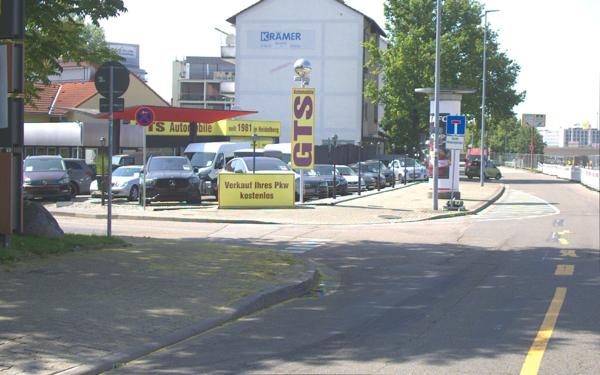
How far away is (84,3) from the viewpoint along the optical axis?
16.6 m

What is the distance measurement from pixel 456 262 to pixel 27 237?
6607 millimetres

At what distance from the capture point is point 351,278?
590 inches

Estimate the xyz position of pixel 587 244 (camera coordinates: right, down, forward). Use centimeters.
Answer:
(552, 115, 2036)

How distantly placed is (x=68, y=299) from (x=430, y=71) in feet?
228

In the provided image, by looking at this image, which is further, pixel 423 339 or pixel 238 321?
pixel 238 321

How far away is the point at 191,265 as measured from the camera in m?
14.6

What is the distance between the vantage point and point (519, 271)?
15.6 metres

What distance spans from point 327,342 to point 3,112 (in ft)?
18.0

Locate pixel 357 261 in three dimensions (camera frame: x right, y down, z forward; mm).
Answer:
(939, 1224, 17028)

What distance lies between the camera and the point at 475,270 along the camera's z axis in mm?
15800

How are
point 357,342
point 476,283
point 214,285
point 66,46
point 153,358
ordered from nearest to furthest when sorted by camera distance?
point 153,358 < point 357,342 < point 214,285 < point 476,283 < point 66,46

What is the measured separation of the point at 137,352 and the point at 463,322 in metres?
3.47

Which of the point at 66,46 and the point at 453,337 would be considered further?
the point at 66,46

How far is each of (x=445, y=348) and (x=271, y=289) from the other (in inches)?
144

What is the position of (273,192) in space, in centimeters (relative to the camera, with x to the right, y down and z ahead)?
(-76, 29, 3339)

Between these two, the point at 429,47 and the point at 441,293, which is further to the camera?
the point at 429,47

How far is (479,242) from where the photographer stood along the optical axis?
68.5ft

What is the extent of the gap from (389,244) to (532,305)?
27.2 feet

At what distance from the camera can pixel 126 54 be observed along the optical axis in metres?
20.9

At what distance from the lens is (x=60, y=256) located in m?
14.8

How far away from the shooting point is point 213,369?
8.40 m

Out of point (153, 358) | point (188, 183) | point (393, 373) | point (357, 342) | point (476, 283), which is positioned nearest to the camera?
point (393, 373)
